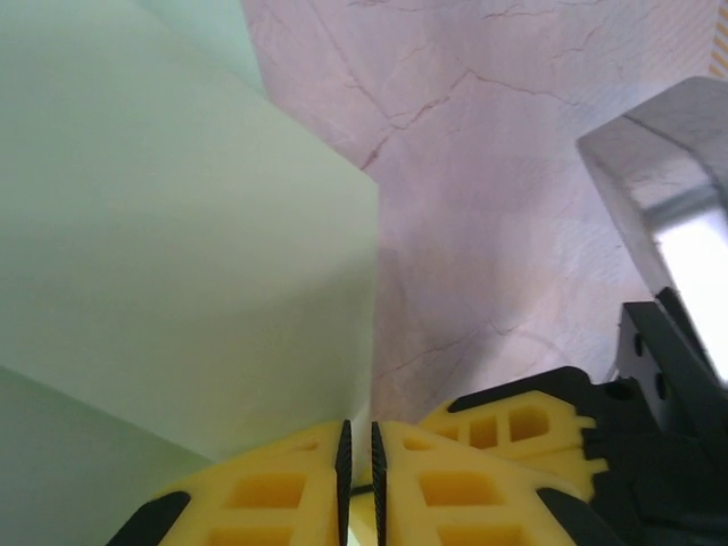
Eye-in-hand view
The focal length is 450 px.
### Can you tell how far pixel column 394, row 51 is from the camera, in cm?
10.1cm

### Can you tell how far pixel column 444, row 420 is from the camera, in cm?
12.5cm

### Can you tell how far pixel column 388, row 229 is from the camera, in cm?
11.2cm

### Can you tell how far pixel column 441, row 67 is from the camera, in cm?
11.5cm

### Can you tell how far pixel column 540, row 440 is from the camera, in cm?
10.2cm

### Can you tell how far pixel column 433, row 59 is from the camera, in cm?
11.2cm

